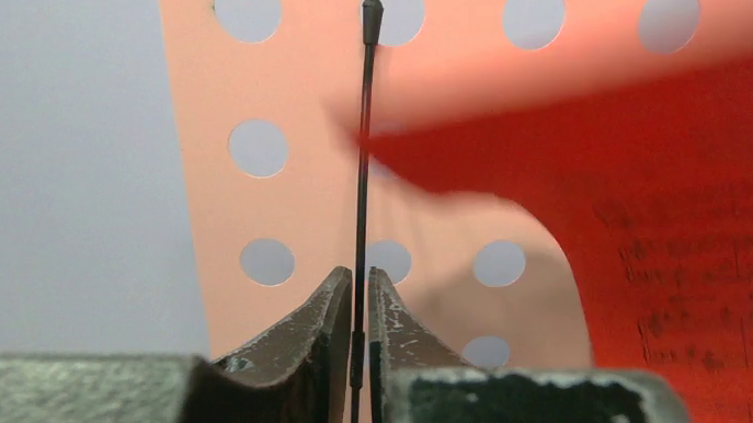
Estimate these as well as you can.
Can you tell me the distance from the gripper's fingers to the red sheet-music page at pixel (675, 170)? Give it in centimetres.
11.2 cm away.
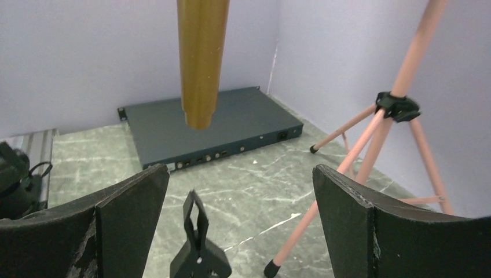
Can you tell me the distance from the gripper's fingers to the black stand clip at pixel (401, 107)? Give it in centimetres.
30.5 cm away.
